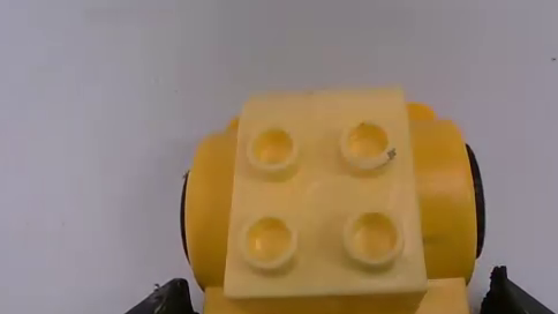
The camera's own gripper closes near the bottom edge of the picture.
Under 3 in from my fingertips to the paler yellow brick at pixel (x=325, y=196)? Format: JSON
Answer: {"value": true}
